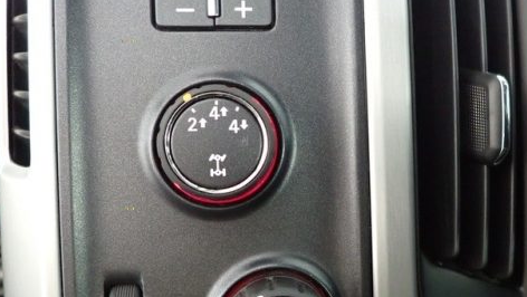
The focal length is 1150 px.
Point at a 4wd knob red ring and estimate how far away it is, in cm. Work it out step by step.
Position in the image: (218, 145)
Endpoints: (156, 131), (279, 159)
Apparent size = √((279 − 156)² + (159 − 131)²) = 126 px
Physical size ≈ 4.4 cm
Distance = focal length × physical size ÷ apparent size = 1150 × 4.4 ÷ 126 = 40.2 cm
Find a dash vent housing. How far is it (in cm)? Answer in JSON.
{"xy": [469, 114], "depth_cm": 43.8}
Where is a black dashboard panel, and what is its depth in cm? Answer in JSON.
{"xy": [134, 187], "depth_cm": 41.2}
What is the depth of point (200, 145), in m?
0.404
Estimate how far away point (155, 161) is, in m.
0.406
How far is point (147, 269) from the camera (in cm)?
41.4
